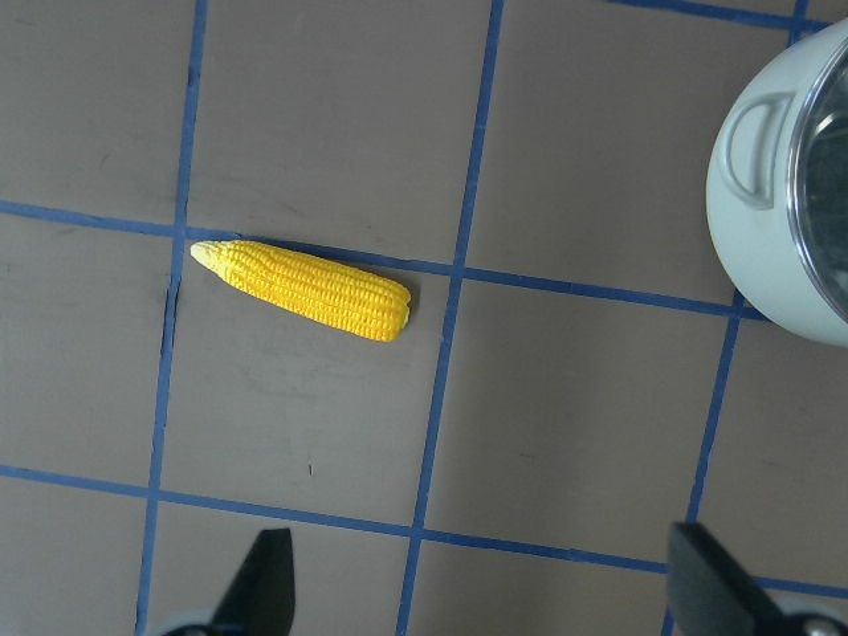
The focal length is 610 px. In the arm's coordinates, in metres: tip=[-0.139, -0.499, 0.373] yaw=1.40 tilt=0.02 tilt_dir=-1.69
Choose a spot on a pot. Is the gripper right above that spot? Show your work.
Pot: pixel (759, 252)
Where the gripper would land: (452, 340)
Offset right in the image ≈ 0.214 m
Offset up in the image ≈ 0.076 m
Image right, in the arm's axes = (cos(yaw), sin(yaw)) = (cos(1.40), sin(1.40)) = (0.170, 0.985)
Image up, in the arm's axes = (-sin(yaw), cos(yaw)) = (-0.985, 0.170)
Move = offset right × image right + offset up × image up = 0.214 × (0.170, 0.985) + 0.076 × (-0.985, 0.170) = (-0.038, 0.224) m
Goal = tip + move = (-0.139, -0.499) + (-0.038, 0.224) = (-0.177, -0.275) m
Distance to move = √((-0.038)² + 0.224²) = 0.227 m
Lined up (within 0.02 m)? 0.227 ≥ 0.02, so no
